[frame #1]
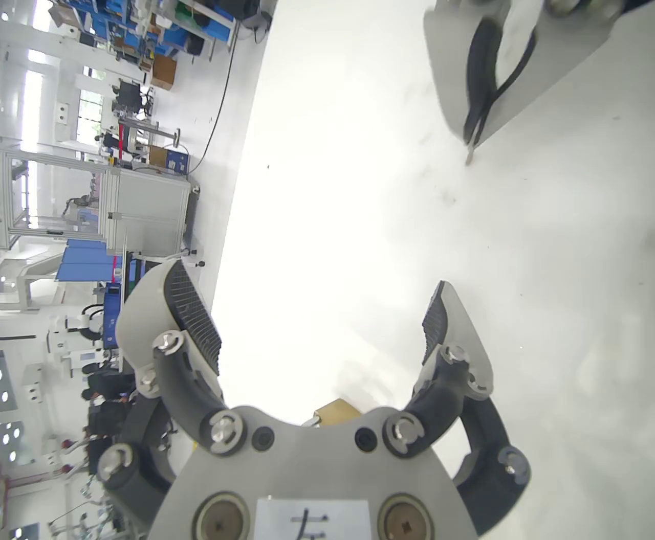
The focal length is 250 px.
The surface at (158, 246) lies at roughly 2.75 m from the camera.
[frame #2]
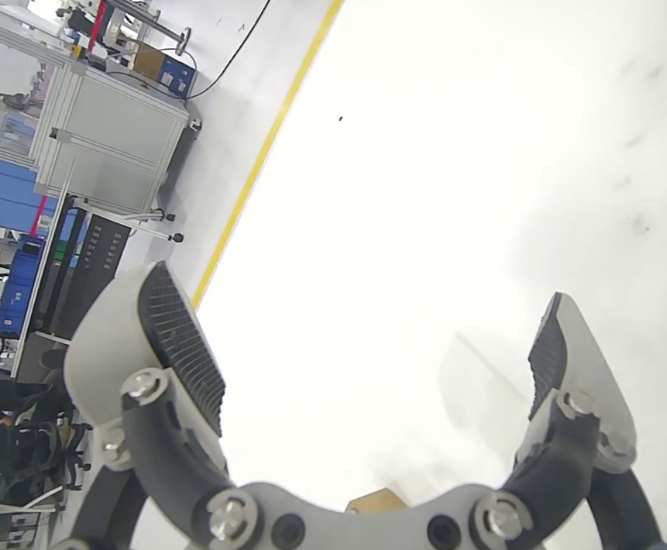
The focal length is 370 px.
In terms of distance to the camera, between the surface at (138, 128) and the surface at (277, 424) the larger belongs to the surface at (138, 128).
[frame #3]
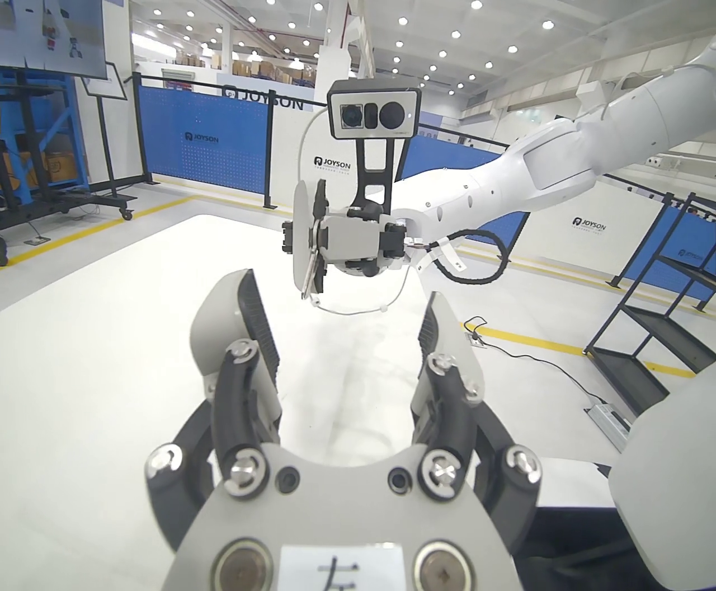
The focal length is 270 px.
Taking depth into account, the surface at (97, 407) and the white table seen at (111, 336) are 0.10 m apart.
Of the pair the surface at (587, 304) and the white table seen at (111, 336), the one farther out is the surface at (587, 304).
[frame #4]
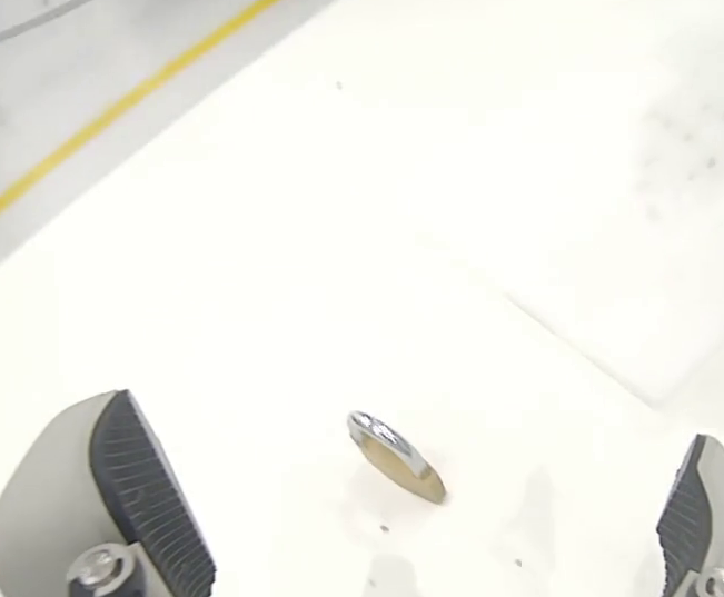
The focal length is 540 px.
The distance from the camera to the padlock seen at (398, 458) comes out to 0.20 m.
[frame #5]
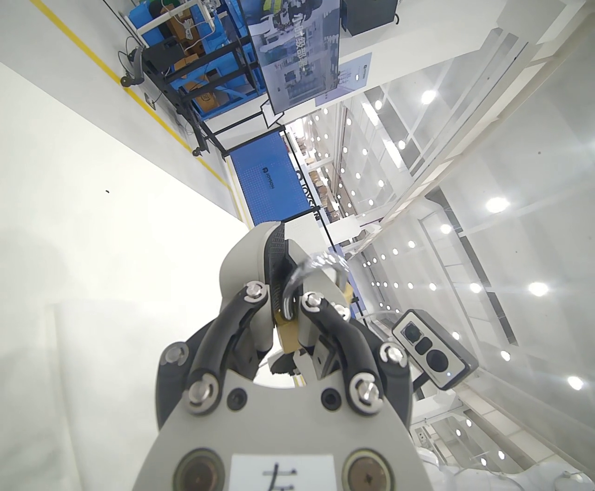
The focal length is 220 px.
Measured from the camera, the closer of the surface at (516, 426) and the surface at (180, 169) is the surface at (180, 169).
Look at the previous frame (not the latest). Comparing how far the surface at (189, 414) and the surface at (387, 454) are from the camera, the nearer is the surface at (387, 454).
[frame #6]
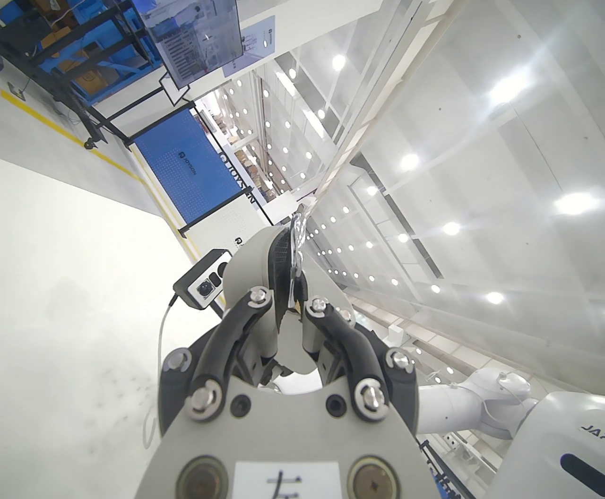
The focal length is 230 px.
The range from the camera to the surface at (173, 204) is 3.14 m.
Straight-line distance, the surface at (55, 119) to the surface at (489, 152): 5.70 m.
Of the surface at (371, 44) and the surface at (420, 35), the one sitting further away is the surface at (371, 44).
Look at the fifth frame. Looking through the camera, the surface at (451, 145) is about 4.36 m away.
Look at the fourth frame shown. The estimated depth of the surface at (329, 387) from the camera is 0.28 m.
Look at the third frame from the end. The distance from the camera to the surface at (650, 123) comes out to 0.33 m.
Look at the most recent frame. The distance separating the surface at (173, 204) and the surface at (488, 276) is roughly 6.32 m.
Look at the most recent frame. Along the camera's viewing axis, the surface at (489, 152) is 3.65 m out.
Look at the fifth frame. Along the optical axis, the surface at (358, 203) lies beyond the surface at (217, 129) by 4.63 m.
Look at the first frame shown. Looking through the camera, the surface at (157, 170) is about 2.82 m away.
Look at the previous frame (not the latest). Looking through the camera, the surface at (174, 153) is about 2.02 m away.
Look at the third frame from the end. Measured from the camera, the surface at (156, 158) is 0.44 m away.
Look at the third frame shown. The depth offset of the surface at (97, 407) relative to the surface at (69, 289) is -0.11 m.
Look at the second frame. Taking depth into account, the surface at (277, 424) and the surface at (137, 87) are 3.05 m apart.
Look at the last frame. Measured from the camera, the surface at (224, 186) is 3.19 m away.
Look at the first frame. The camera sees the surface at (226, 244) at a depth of 0.42 m.
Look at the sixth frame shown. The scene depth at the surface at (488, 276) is 4.79 m.
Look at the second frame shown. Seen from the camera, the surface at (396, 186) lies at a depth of 0.26 m.
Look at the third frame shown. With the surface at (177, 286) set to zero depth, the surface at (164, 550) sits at -0.24 m.
